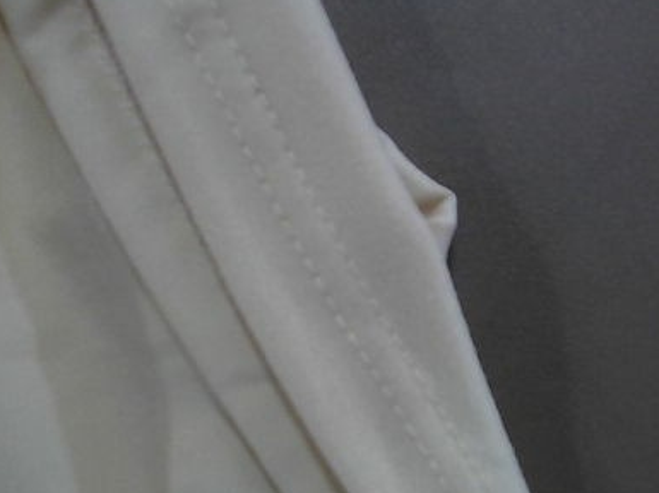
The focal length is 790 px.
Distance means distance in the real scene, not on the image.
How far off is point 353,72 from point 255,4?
2.3 cm

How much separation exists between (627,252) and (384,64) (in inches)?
2.26

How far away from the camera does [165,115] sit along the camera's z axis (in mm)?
137

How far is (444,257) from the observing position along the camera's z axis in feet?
0.467

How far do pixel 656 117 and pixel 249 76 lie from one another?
0.075 metres

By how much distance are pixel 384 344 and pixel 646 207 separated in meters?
0.056

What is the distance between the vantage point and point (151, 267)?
13.9cm

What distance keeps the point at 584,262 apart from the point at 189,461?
80 millimetres

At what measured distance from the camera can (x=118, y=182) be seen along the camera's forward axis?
0.140 metres

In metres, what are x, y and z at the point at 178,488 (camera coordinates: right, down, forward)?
(-0.026, 0.043, 0.139)

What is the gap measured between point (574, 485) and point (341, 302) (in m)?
0.056

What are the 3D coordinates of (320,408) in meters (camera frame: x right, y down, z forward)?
(-0.001, 0.027, 0.131)

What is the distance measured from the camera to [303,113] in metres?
0.136

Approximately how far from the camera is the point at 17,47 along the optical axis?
0.142 meters

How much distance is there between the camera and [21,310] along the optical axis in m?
0.138

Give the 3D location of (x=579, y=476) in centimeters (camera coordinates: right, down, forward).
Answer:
(4.6, 4.2, 14.2)

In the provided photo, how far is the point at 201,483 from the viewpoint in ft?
0.455

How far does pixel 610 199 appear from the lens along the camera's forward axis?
0.144 metres
